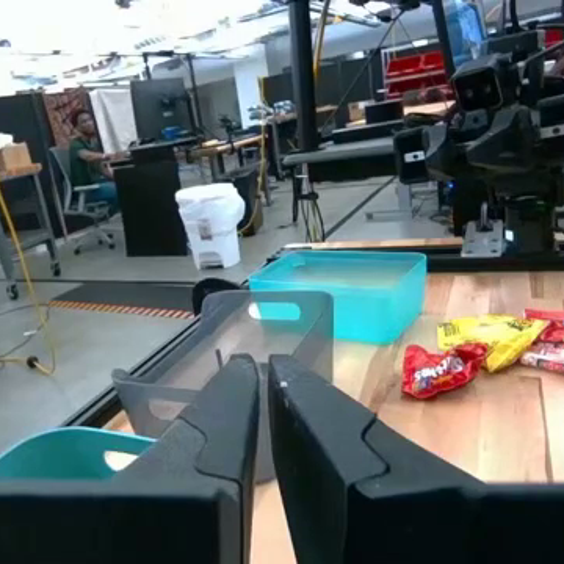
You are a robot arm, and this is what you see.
the yellow packet at (505, 331) separation from fingertips:
44.7 centimeters
the red candy packet at (436, 373) lateral displacement relative to the gripper:
right 17.7 centimeters
the red candy packet at (436, 373) along-axis offset from fingertips:
28.5 centimeters
